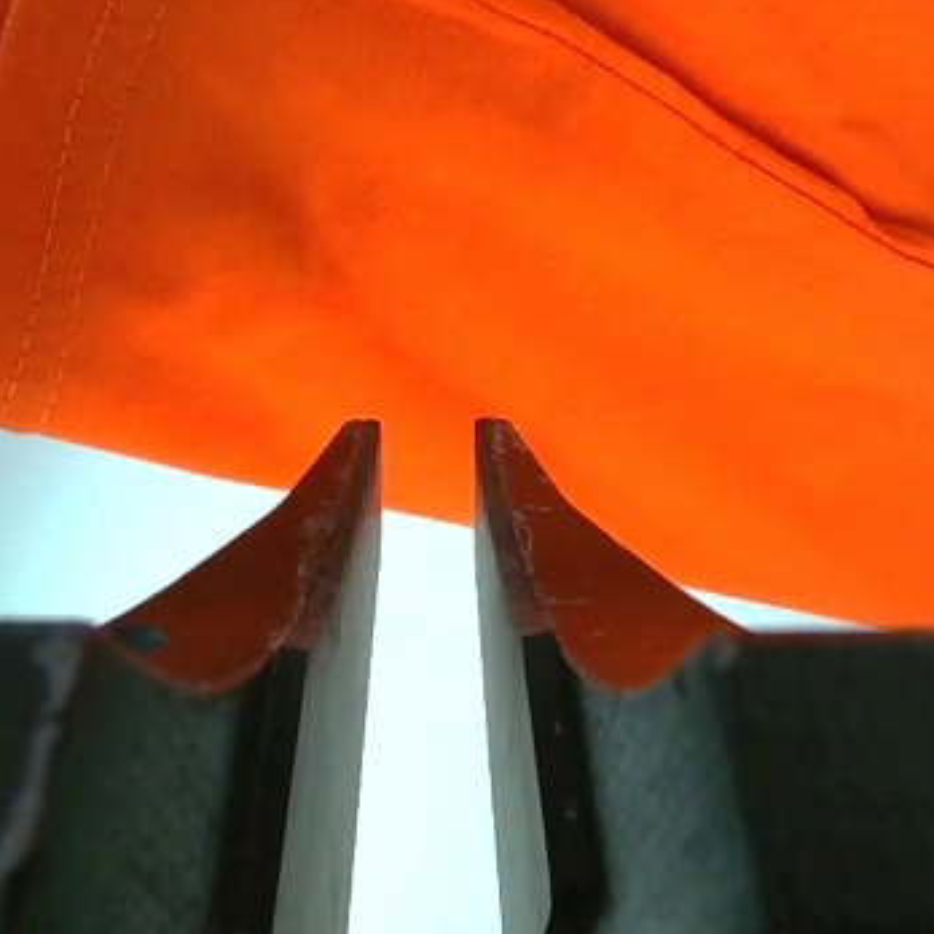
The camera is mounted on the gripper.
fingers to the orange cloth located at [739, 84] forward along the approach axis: 56 mm.
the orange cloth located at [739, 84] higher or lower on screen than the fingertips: Higher.
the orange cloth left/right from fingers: 46 mm to the right.
